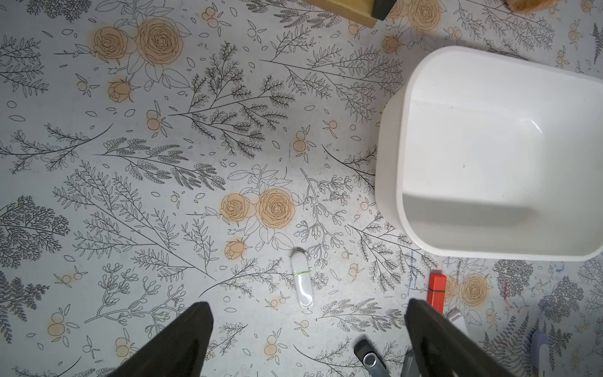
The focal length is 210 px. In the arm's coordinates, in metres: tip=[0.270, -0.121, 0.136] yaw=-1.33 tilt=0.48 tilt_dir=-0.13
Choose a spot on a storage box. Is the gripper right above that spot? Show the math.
Storage box: pixel (489, 156)
Going straight down, the gripper lands at: (279, 236)
Gap right in the picture: about 0.250 m
Gap up in the picture: about 0.081 m
Picture right, in the arm's axes = (cos(yaw), sin(yaw)) = (cos(-1.33), sin(-1.33)) = (0.238, -0.971)
Picture up, in the arm's axes = (-sin(yaw), cos(yaw)) = (0.971, 0.238)
Move = gap right * picture right + gap up * picture up = 0.250 * (0.238, -0.971) + 0.081 * (0.971, 0.238) = (0.138, -0.223) m
New position = tip + move = (0.270, -0.121) + (0.138, -0.223) = (0.408, -0.344) m
Length of the move = sqrt(0.138^2 + (-0.223)^2) = 0.262 m
Lined up (within 0.02 m)? 0.262 >= 0.02, so no
